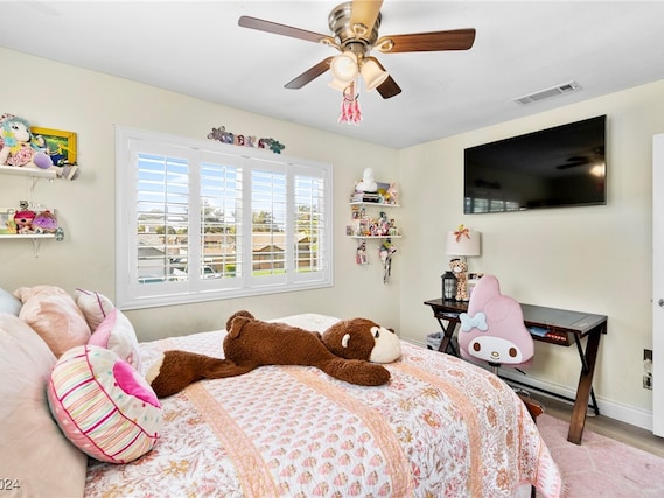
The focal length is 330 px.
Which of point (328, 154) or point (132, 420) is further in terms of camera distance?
point (328, 154)

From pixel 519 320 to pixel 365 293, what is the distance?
1.68 metres

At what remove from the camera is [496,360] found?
7.93 ft

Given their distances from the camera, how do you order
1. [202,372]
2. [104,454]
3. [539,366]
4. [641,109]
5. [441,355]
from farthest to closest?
[539,366]
[641,109]
[441,355]
[202,372]
[104,454]

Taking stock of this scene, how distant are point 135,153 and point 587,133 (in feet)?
11.0

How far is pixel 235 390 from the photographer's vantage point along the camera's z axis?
1.37 metres

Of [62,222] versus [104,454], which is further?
[62,222]

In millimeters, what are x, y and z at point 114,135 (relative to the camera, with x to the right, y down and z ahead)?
(-1468, -763, 2230)

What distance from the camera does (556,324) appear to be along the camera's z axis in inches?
91.9

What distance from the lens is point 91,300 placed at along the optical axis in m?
1.59

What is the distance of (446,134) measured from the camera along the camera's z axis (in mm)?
3494

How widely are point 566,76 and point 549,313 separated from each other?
5.67ft

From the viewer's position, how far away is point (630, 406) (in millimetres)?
2492

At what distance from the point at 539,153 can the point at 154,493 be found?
331 centimetres

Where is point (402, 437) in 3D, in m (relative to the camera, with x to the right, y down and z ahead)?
(0.24, 0.64, 1.14)

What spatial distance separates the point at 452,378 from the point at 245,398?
2.94ft

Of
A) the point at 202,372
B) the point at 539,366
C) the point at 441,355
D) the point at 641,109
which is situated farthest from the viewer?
the point at 539,366

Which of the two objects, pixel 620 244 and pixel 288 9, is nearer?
pixel 288 9

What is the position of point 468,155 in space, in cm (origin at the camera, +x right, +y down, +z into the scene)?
(135, -92, 333)

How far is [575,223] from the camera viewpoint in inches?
108

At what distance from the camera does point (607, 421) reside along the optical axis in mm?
2509

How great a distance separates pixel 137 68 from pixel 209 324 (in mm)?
1872

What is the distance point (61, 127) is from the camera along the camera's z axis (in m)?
2.04
